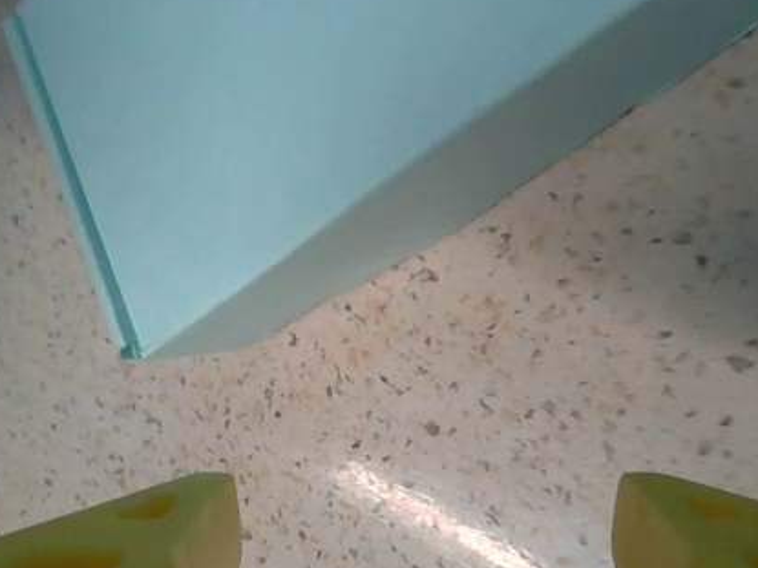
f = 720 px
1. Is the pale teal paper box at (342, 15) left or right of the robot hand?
left
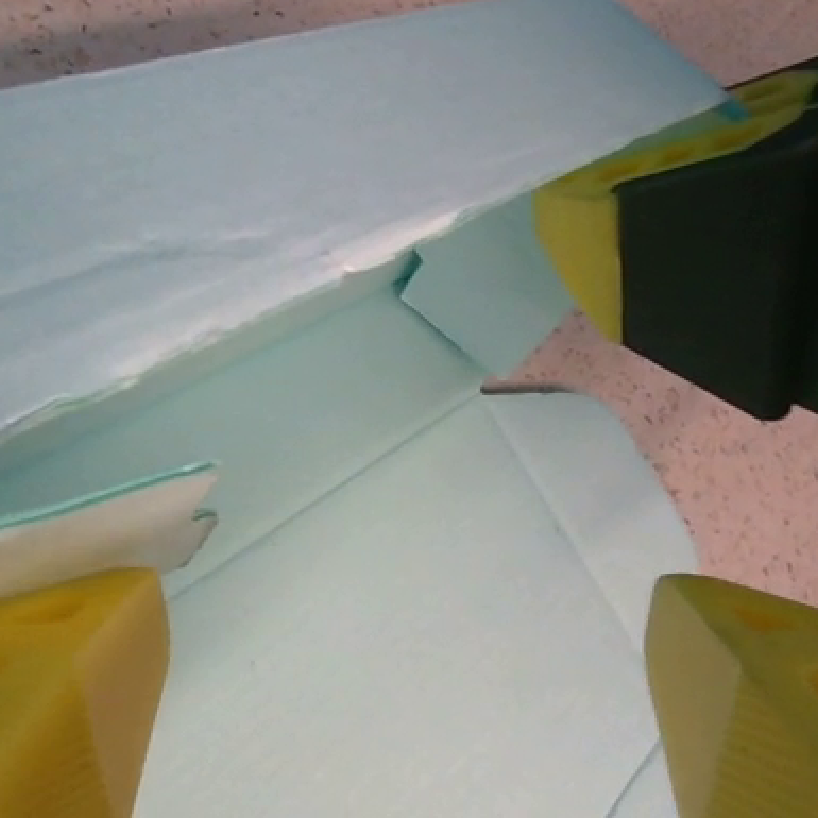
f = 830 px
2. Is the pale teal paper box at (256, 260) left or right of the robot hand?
left
